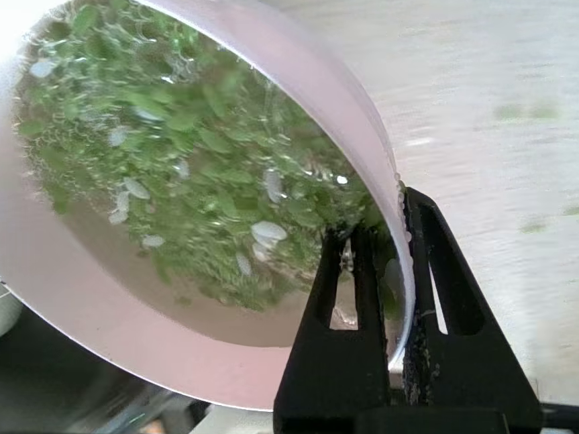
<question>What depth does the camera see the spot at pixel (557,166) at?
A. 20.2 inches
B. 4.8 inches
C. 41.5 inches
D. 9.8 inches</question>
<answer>D</answer>
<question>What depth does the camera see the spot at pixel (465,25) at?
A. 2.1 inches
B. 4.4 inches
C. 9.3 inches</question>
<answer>C</answer>
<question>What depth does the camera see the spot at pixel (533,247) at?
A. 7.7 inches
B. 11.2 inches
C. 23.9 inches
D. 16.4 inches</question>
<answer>B</answer>
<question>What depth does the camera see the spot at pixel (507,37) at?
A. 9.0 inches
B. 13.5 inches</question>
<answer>A</answer>
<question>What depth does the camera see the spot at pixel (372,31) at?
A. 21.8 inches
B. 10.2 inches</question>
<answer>B</answer>
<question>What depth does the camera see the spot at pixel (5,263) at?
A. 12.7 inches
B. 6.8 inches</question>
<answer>B</answer>
